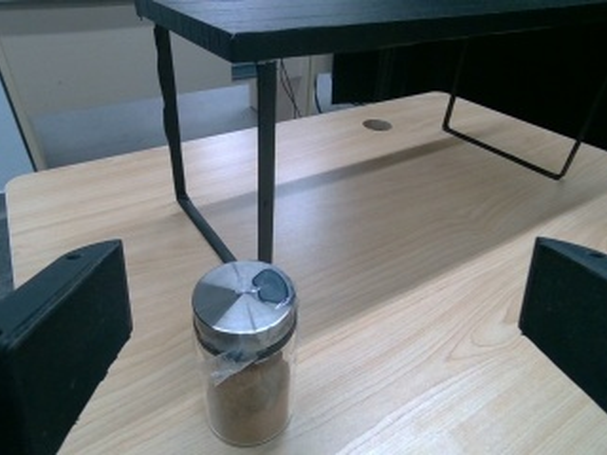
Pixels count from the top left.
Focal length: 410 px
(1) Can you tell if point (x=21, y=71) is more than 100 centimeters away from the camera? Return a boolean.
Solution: true
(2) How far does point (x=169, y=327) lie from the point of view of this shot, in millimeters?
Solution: 412 millimeters
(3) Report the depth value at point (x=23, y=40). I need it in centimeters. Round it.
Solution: 144 centimeters
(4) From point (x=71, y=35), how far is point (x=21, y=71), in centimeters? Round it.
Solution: 23 centimeters
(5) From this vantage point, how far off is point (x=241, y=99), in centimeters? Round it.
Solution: 275 centimeters
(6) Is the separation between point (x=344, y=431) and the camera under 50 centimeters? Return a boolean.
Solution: true
